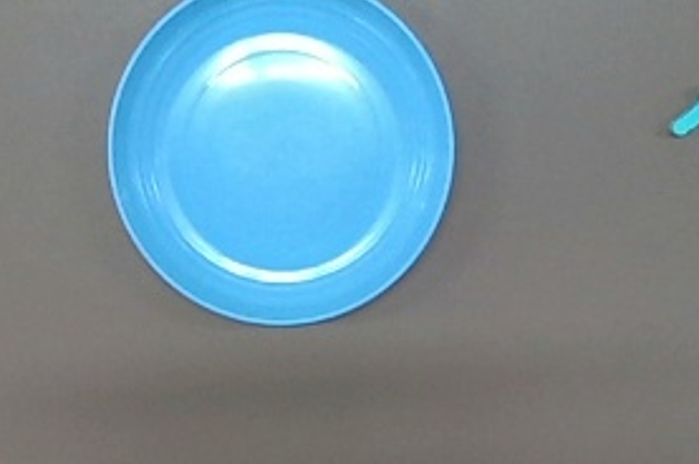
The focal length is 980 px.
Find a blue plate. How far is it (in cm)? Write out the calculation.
Location: (283, 124)
Opposite edges: (109, 148), (452, 148)
Apparent span = 452 - 109 = 343 px
Physical span ≈ 19.7 cm
Depth = focal length × physical span / apparent span = 980 × 19.7 / 343 = 56.3 cm
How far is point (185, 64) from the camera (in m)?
0.56
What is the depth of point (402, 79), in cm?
55.4
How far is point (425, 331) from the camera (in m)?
0.60
